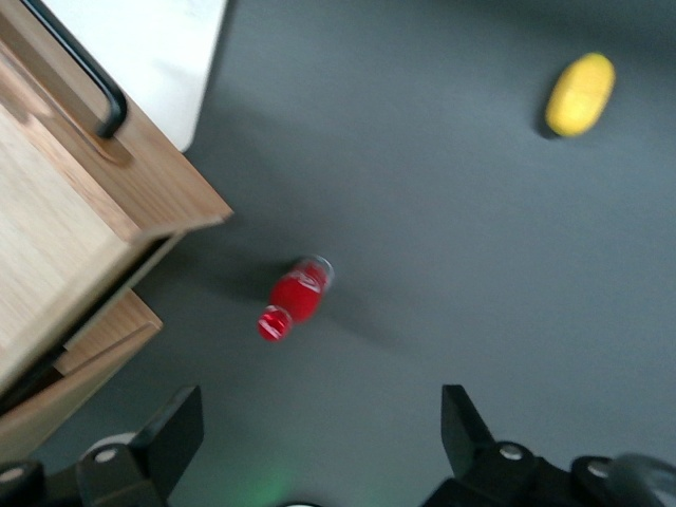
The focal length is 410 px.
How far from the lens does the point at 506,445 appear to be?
0.10 metres

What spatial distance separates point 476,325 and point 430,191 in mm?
197

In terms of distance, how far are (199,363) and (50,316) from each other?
1.228ft

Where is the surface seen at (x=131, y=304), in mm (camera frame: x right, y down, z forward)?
(-311, 75, 596)

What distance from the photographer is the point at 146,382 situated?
649 millimetres

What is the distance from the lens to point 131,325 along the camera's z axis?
56.9 centimetres

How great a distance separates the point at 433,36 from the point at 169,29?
1.090ft

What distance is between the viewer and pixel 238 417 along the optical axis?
644mm

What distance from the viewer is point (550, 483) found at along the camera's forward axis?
0.304 feet

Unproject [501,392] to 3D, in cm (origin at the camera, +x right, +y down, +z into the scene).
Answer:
(22.7, 19.9, 58.2)

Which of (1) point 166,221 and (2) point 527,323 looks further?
(2) point 527,323

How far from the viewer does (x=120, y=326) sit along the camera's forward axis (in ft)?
1.82

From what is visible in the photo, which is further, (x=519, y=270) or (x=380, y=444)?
(x=380, y=444)

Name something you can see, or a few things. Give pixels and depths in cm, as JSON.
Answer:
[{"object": "drawer", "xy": [52, 210], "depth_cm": 25.2}]

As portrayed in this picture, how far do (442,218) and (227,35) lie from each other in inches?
14.15

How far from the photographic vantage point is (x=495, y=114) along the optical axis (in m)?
0.50

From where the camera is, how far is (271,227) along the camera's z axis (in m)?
0.56

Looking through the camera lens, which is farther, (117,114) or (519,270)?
(519,270)
